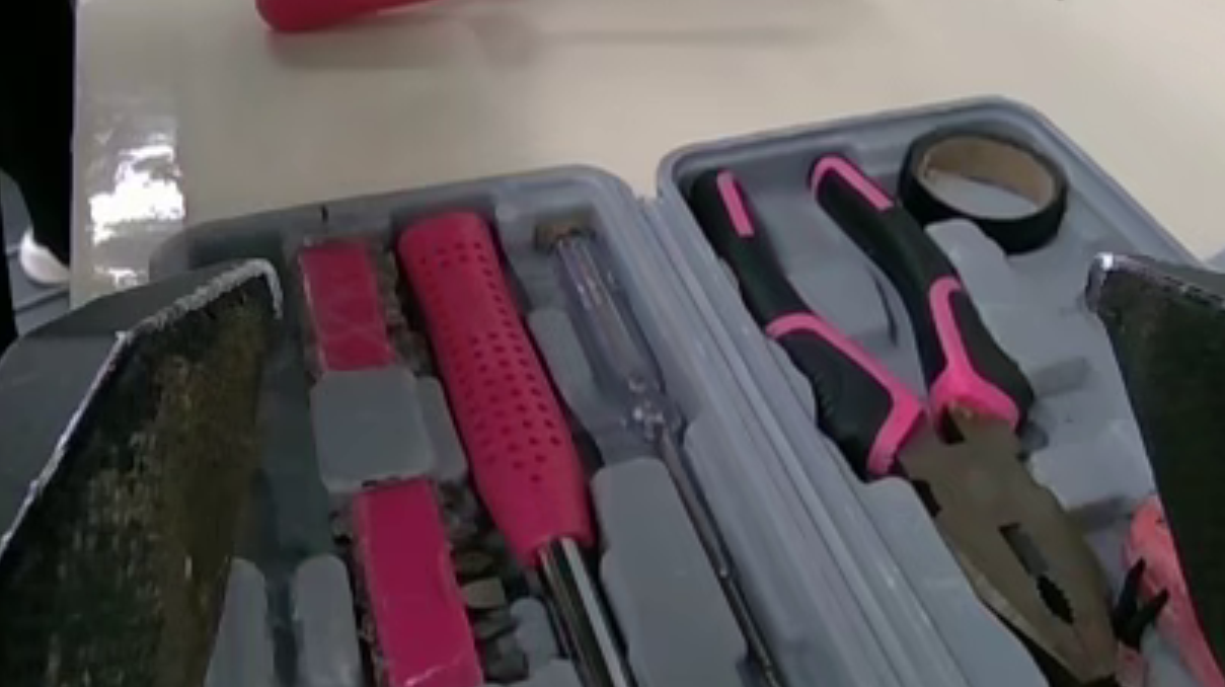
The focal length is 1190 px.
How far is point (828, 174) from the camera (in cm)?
31.4
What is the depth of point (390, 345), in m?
0.272
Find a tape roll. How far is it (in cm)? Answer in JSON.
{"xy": [968, 162], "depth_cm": 32.7}
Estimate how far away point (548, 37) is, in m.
0.397
